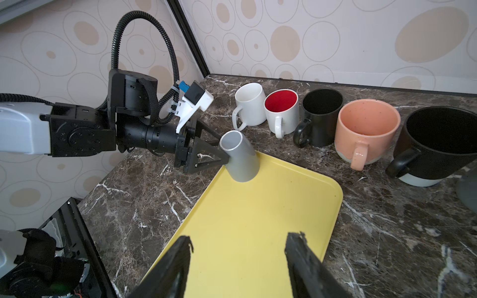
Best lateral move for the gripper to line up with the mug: right.
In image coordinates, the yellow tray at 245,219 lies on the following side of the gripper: right.
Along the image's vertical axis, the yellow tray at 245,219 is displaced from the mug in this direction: down.
